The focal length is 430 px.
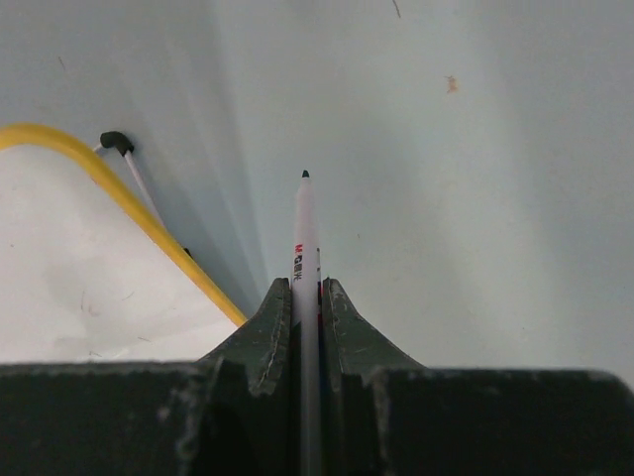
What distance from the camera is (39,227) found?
7.68 inches

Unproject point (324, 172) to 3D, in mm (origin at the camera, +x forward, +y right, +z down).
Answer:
(258, 4, -40)

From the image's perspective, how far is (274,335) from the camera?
93 mm

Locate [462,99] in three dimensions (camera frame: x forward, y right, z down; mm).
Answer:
(226, 77, -73)

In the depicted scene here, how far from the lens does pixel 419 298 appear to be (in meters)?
0.251

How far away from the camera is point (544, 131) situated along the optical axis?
0.710 ft

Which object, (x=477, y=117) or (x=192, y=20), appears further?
(x=192, y=20)

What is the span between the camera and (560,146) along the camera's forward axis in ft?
0.706

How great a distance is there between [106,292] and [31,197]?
68 millimetres

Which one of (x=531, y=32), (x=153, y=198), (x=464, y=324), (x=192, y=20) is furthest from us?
(x=153, y=198)

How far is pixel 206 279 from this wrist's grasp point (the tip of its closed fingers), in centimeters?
8.7

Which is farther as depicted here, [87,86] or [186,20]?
[87,86]

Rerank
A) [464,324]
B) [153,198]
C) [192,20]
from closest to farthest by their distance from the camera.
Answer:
[464,324] < [192,20] < [153,198]

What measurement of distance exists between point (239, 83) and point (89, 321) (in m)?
0.171

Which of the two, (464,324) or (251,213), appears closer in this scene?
(464,324)

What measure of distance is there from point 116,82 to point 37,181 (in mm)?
151

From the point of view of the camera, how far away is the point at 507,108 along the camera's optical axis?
0.220 meters

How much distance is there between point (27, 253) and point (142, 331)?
3.13 inches

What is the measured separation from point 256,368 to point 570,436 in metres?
0.052

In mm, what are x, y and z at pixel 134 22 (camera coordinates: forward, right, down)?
(284, -123, -145)

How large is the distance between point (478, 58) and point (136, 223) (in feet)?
0.619

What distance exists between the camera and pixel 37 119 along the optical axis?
0.326 metres

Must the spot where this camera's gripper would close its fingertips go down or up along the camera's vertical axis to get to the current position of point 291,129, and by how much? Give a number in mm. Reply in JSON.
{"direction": "up", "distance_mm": 84}

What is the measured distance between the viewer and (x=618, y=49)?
201 millimetres

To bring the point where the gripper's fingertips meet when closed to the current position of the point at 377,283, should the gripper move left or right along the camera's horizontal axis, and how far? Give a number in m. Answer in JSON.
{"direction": "right", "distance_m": 0.039}

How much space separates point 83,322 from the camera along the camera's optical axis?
0.826 feet

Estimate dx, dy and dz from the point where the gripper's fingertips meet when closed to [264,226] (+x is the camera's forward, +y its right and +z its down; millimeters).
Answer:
(127, -31, -25)
